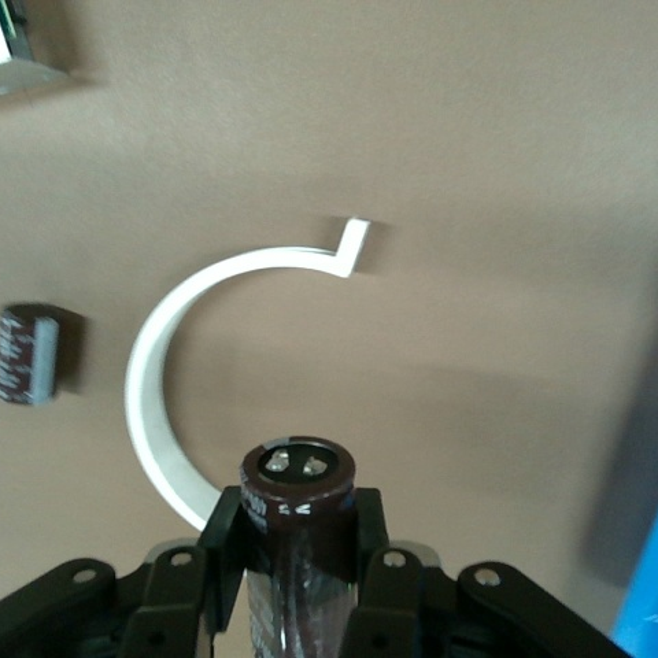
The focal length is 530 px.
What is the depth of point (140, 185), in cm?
25.5
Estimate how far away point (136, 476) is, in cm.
30.4
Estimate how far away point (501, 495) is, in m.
0.281
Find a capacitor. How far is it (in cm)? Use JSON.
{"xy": [25, 359], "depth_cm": 25.9}
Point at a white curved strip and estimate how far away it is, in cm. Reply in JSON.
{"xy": [178, 480], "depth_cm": 28.1}
